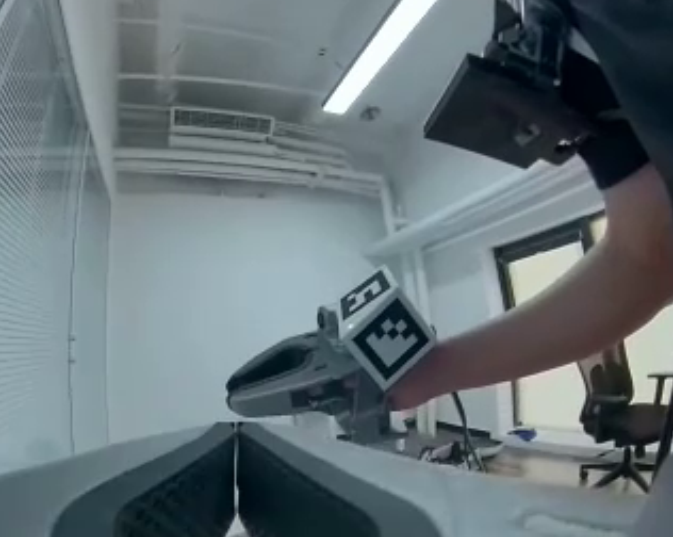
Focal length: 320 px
What distance separates the spot at pixel [437, 84] from the camera?
9.9 ft

Work out which of the spot at pixel [382, 103] and the spot at pixel [450, 47] is closer to the camera.
the spot at pixel [450, 47]

How much more distant than the spot at pixel [414, 350] is the spot at pixel [130, 50]?
5.0 ft

What's the camera's distance to the spot at pixel [461, 320]?
10.7 ft

